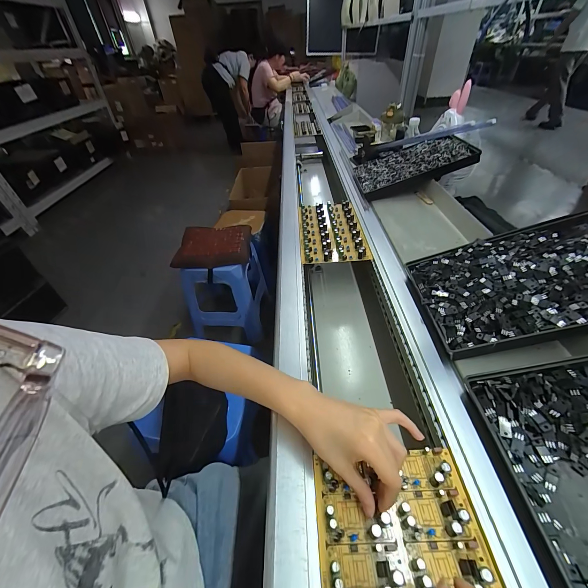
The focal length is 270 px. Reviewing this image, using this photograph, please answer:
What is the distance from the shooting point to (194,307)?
1.23m

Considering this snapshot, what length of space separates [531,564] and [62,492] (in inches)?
14.96

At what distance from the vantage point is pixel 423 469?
29.3cm

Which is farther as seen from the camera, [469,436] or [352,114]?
[352,114]

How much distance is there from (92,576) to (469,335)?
45.7cm

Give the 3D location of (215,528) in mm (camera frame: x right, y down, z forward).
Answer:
(-115, 347, 404)

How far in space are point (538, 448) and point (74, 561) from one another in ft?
1.37

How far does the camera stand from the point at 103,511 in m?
0.24

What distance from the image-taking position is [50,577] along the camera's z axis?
0.18m

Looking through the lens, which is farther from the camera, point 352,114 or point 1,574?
point 352,114

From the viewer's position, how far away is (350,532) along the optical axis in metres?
0.26

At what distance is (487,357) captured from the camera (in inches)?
14.60

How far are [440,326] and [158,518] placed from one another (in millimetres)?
471

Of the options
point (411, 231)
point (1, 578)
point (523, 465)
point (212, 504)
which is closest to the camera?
point (1, 578)

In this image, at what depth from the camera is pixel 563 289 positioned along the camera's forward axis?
0.35 metres

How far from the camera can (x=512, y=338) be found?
1.110 ft

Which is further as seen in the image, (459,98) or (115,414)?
(459,98)

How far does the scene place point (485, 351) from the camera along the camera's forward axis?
359 millimetres

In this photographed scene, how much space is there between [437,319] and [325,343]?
0.23 meters

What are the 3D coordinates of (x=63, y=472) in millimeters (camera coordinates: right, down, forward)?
(-187, 145, 222)

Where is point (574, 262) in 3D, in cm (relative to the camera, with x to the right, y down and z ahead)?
(38.6, -4.3, 37.8)

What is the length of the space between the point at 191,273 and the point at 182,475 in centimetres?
80.0

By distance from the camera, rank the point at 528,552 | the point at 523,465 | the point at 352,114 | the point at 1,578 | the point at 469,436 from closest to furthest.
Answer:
the point at 1,578 → the point at 528,552 → the point at 523,465 → the point at 469,436 → the point at 352,114
